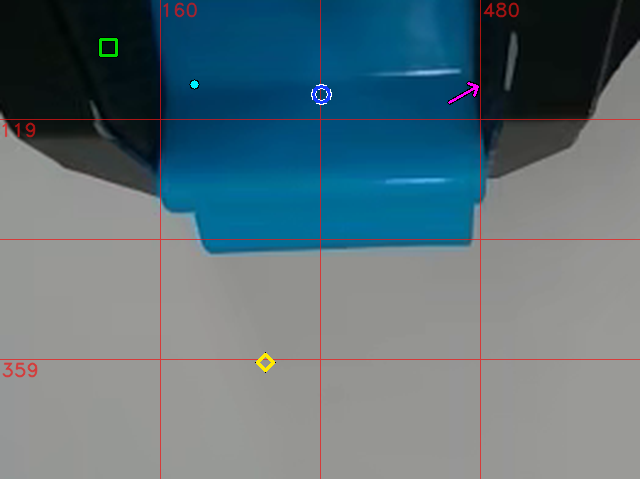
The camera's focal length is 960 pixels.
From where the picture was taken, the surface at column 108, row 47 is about 7.5 centimeters away.
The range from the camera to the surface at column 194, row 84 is 8.9 centimeters.
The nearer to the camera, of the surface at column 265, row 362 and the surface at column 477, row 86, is the surface at column 477, row 86.
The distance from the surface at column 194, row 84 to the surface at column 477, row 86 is 2.6 centimeters.
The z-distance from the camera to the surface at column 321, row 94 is 8.8 centimeters.
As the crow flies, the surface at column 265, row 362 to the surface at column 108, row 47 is 9.0 centimeters.
